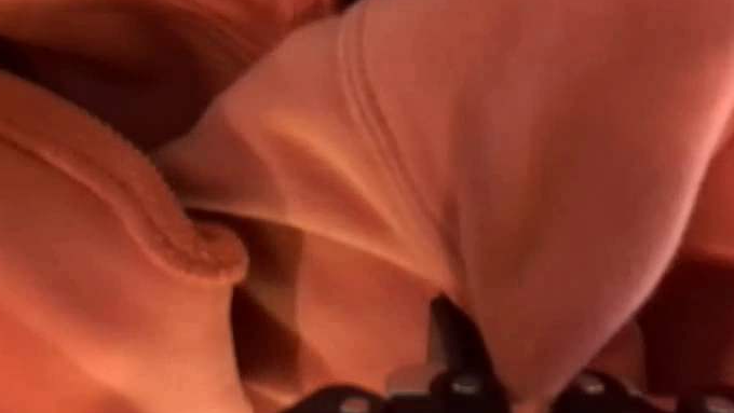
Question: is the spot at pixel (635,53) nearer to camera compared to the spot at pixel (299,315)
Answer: yes

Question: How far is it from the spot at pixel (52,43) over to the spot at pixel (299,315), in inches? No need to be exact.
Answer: 3 inches

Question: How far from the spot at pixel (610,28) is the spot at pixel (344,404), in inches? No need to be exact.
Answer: 3 inches

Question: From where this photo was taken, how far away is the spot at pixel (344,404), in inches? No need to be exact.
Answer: 5 inches

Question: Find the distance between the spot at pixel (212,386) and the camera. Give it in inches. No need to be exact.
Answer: 6 inches

